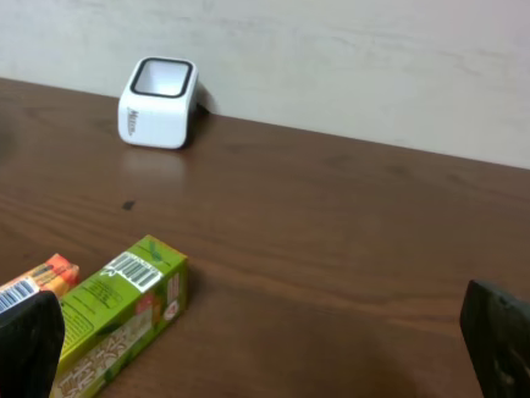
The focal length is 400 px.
If a bug swapped left and right in a detector, which object would it wrongly call the left one, the white scanner or the barcode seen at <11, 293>?
Answer:
The white scanner
Assuming the white scanner and the barcode were identical in real size, which would cover fewer pixels, the barcode or the white scanner?
Answer:
The white scanner
To crop this photo so the white scanner stays in but the barcode is cut off, which side should I trim from, right or left?
Answer:
Left
A rangefinder aimed at the barcode accidentally measured the white scanner instead. Is the resulting reading for the barcode too high or too low?
Answer:
Too high
In standard image coordinates, where y grows downward, which of the orange packet seen at <53, 276> or the white scanner has the larger y value?
Answer:
The orange packet
If the photo is revealed on screen with a downward wipe, which of the barcode or the white scanner shows up first?
Answer:
The white scanner
